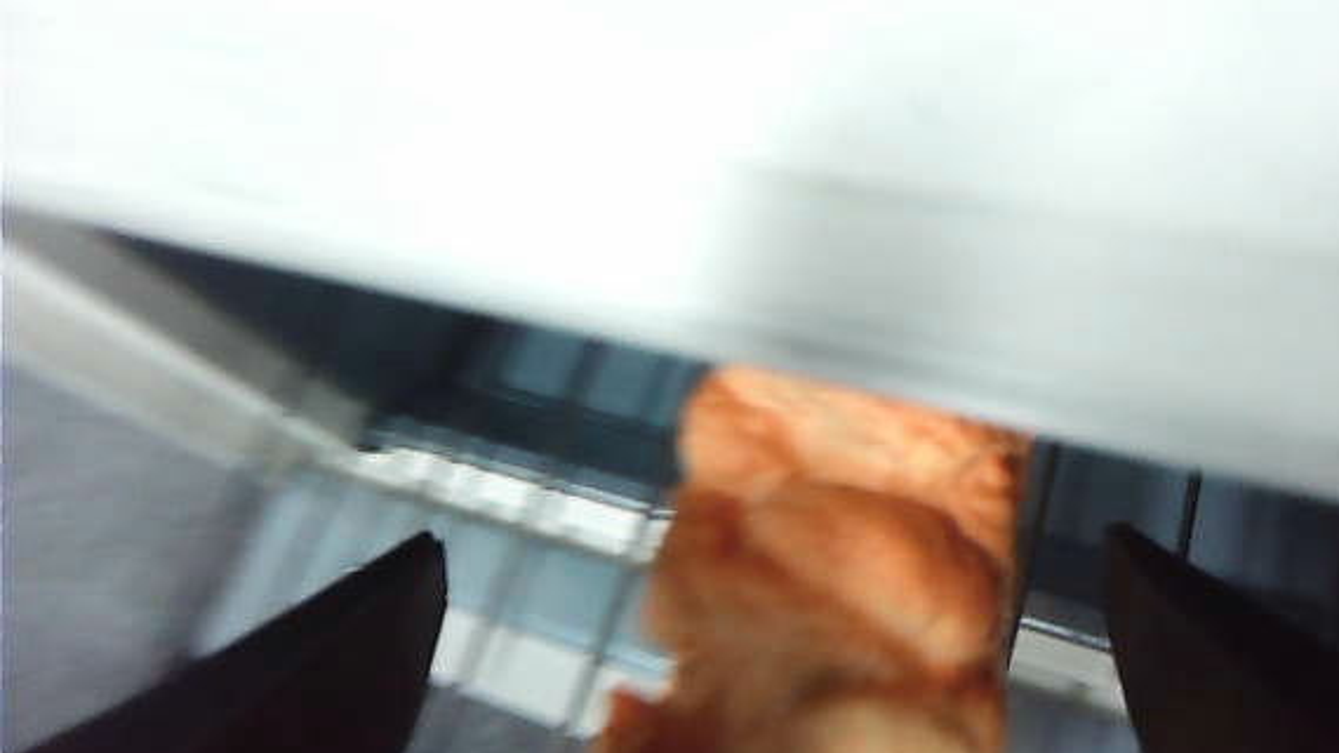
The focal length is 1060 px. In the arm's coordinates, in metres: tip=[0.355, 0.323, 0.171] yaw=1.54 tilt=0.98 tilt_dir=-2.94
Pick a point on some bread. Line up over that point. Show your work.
Bread: at (827, 669)
Spot straight below the gripper: (780, 564)
Offset right in the picture ≈ 0.013 m
Offset up in the picture ≈ -0.018 m
Picture right, in the arm's axes = (cos(yaw), sin(yaw)) = (cos(1.54), sin(1.54)) = (0.031, 1.000)
Picture up, in the arm's axes = (-sin(yaw), cos(yaw)) = (-1.000, 0.031)
Move = offset right × picture right + offset up × picture up = 0.013 × (0.031, 1.000) + (-0.018) × (-1.000, 0.031) = (0.018, 0.012) m
New position = tip + move = (0.355, 0.323) + (0.018, 0.012) = (0.373, 0.335) m
Distance to move = √(0.018² + 0.012²) = 0.022 m
Lined up before moving (within 0.02 m)? 0.022 ≥ 0.02, so no
